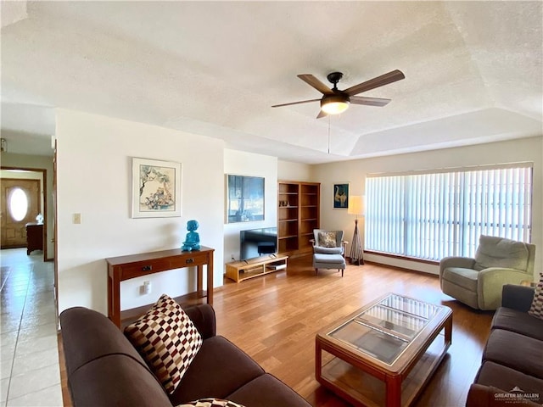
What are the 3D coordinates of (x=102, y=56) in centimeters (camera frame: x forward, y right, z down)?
(188, -133, -115)

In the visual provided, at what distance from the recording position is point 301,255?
19.9 ft

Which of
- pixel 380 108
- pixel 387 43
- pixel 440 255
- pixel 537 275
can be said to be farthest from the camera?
pixel 440 255

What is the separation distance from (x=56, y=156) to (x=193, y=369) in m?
2.66

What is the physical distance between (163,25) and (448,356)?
3.52 m

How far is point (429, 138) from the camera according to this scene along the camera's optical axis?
398cm

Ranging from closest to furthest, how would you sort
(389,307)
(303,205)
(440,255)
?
1. (389,307)
2. (440,255)
3. (303,205)

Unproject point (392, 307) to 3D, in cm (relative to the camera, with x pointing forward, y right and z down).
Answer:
(254, 128, 110)

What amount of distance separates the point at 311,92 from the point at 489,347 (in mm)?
2567

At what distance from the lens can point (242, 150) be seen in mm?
4609

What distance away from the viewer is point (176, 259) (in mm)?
2955

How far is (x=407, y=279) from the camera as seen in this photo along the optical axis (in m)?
4.35

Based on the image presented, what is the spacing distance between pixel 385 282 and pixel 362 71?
3458 millimetres

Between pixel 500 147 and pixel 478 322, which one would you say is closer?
pixel 478 322

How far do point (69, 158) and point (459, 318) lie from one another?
485 centimetres

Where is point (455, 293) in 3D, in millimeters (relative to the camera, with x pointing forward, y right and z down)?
(3264, 2504, 1232)

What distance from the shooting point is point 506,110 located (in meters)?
3.04

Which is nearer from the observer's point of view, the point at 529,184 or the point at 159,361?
the point at 159,361

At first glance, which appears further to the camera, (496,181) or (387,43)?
(496,181)

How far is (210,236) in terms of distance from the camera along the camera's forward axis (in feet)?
12.4

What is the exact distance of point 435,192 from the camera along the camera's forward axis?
4.54 m

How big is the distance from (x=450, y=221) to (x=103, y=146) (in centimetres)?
556

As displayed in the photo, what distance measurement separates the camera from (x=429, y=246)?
4629 mm
